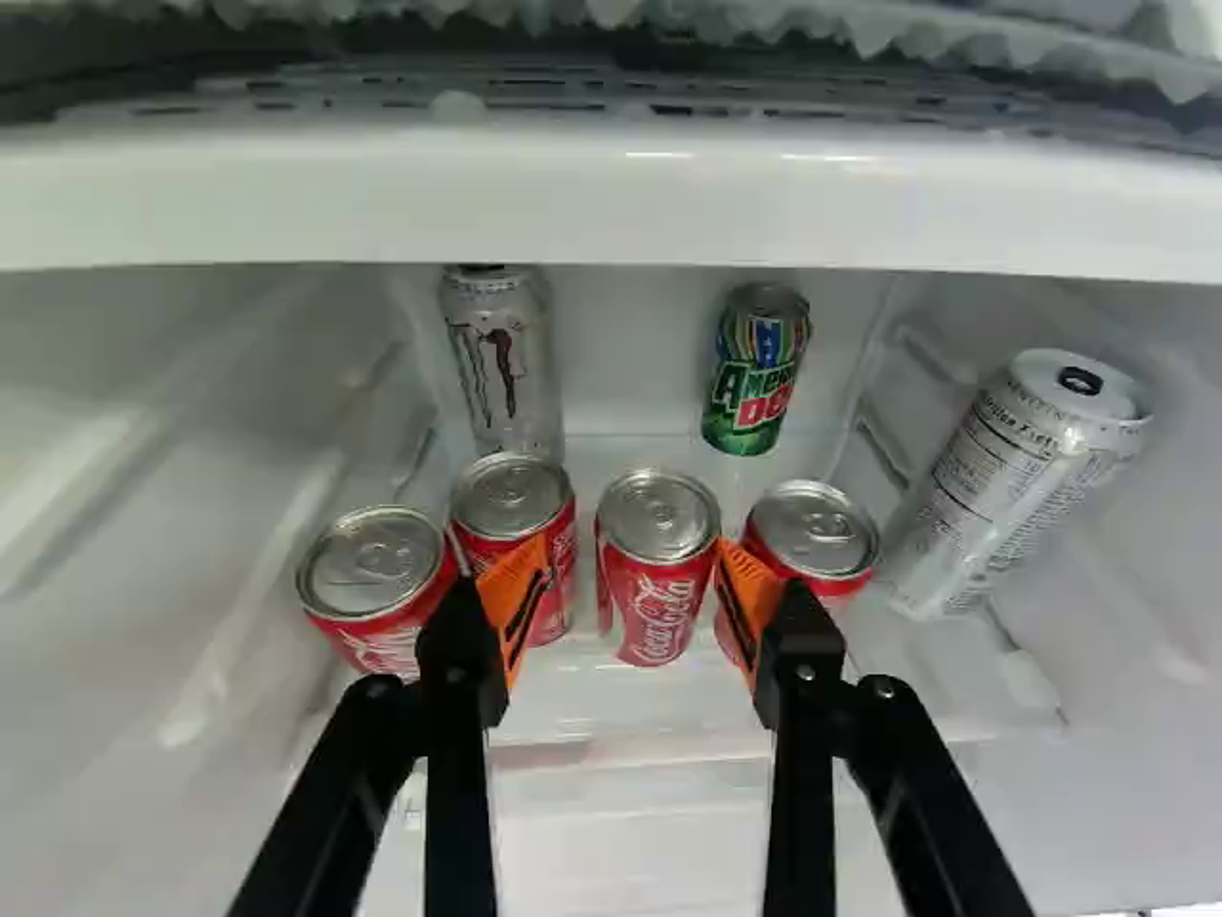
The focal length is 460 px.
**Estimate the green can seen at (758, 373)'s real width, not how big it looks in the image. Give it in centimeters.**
6.0 cm

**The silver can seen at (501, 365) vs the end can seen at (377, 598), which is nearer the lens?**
The end can

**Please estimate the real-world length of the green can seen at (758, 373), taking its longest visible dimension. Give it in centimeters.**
12.5 cm

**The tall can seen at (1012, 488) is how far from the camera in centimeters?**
20.2 cm

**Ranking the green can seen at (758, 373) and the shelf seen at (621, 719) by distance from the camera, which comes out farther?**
The green can

